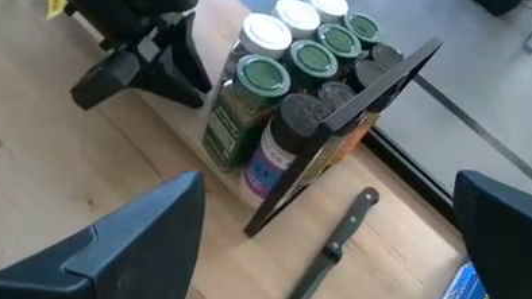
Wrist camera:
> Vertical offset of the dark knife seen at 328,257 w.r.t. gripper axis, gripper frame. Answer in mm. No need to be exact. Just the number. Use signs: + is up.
-229
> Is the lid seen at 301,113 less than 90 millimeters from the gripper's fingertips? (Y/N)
N.
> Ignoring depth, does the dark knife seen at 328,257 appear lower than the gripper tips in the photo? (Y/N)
Y.
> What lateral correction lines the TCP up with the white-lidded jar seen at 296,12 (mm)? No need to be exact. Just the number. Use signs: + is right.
-6
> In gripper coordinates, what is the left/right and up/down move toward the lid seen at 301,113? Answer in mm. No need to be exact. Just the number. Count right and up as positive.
(-3, -59)
